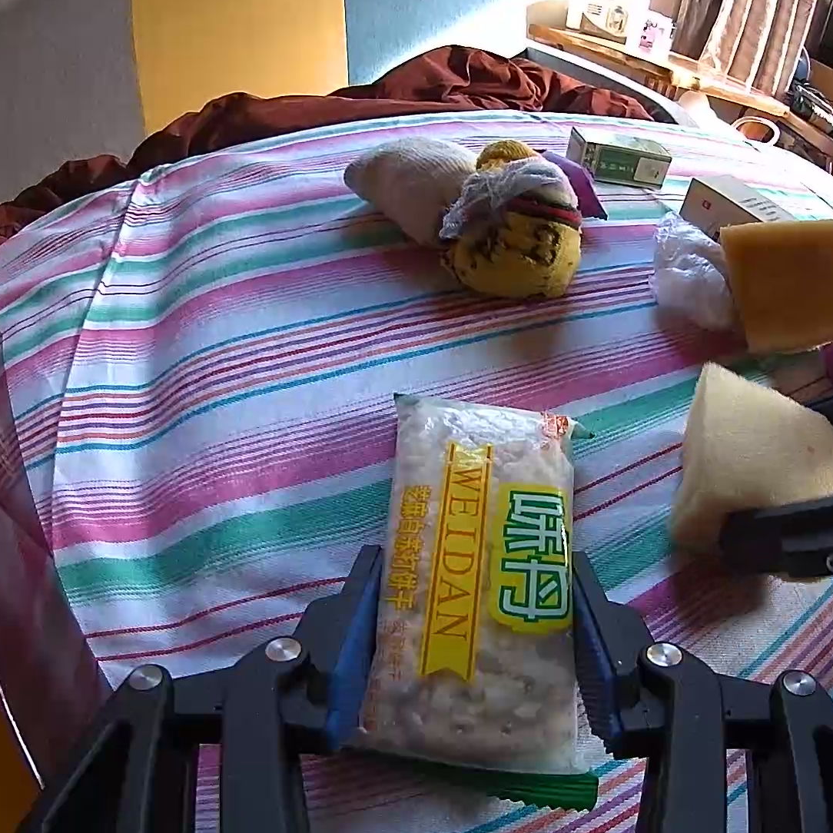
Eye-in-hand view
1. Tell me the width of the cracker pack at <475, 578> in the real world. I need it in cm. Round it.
Just about 4 cm.
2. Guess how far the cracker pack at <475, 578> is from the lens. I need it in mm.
Maybe 103 mm.
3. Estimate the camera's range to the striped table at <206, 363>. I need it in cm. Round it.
It's roughly 16 cm from the lens.
